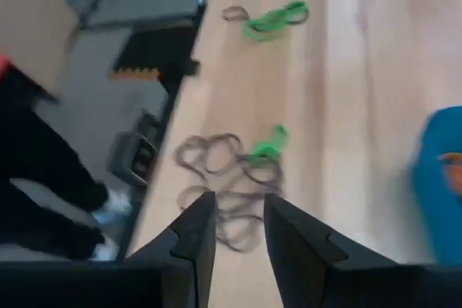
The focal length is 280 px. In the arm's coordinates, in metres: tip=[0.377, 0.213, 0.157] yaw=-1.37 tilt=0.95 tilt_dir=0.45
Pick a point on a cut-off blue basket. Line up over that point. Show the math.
Cut-off blue basket: at (457, 127)
Where the gripper would land: (288, 267)
Error right in the picture ~ 0.143 m
Error up in the picture ~ 0.087 m
Picture right, in the arm's axes = (cos(yaw), sin(yaw)) = (cos(-1.37), sin(-1.37)) = (0.199, -0.980)
Picture up, in the arm's axes = (-sin(yaw), cos(yaw)) = (0.980, 0.199)
Move = error right * picture right + error up * picture up = 0.143 * (0.199, -0.980) + 0.087 * (0.980, 0.199) = (0.114, -0.123) m
New position = tip + move = (0.377, 0.213) + (0.114, -0.123) = (0.491, 0.090) m
Distance to move = sqrt(0.114**2 + (-0.123)**2) = 0.168 m
Already lined up (within 0.02 m)? 0.168 >= 0.02, so no
